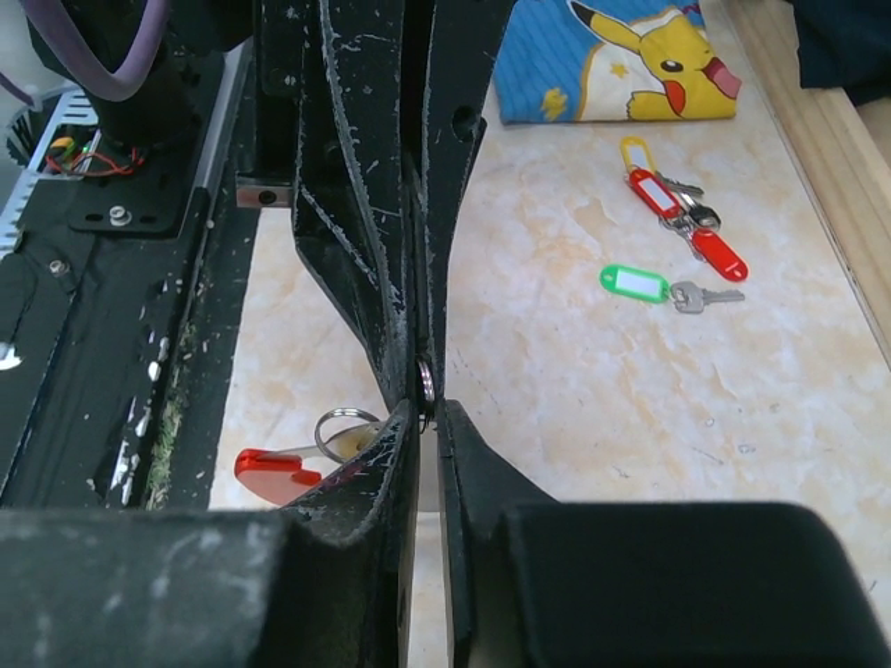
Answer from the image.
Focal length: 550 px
(1) If I add a logo on one half, which half keeps it off the red tag seen at (706, 242), left or right?
Options: right | left
Solution: left
(2) In a per-half count of items, which half's total, right or left, does the green key tag seen at (627, 281) add to?
Options: right | left
Solution: right
(3) On a round trip from its current spot to the green key tag seen at (627, 281) and back, does the gripper's return leg head left in the camera view?
Options: yes | no
Solution: yes
